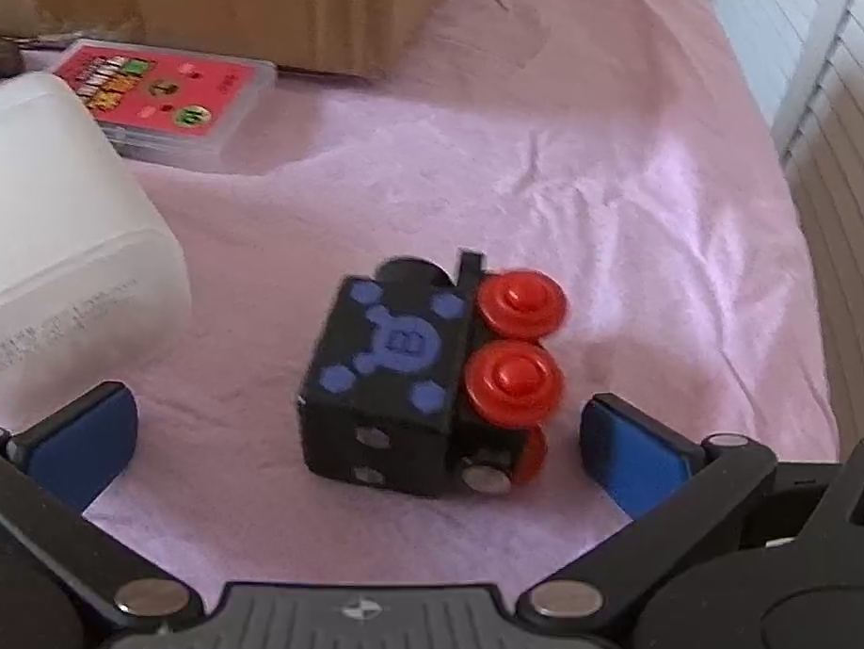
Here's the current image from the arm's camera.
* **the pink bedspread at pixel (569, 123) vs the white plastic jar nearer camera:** the white plastic jar
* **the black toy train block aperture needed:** 4.8 centimeters
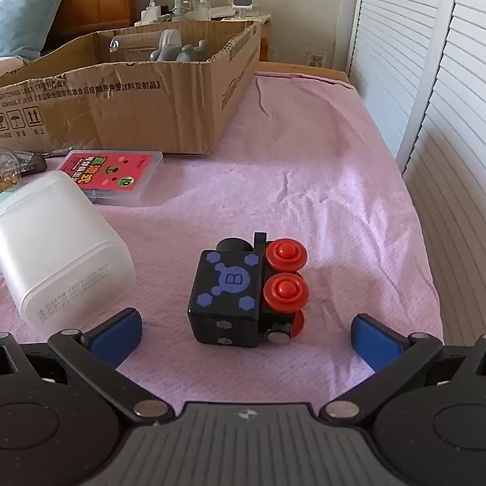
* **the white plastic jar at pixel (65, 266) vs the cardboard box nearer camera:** the white plastic jar
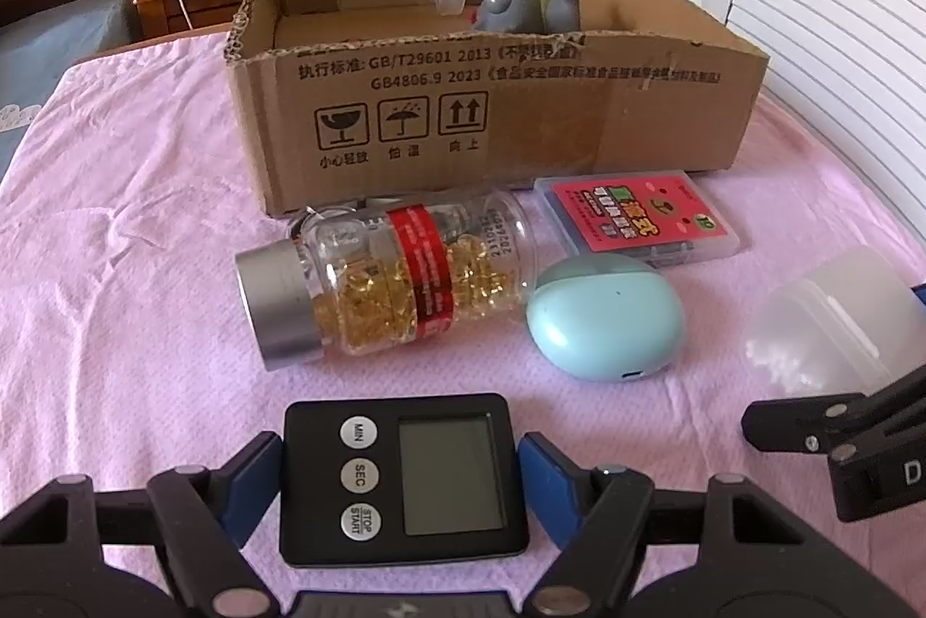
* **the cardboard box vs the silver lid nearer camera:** the silver lid
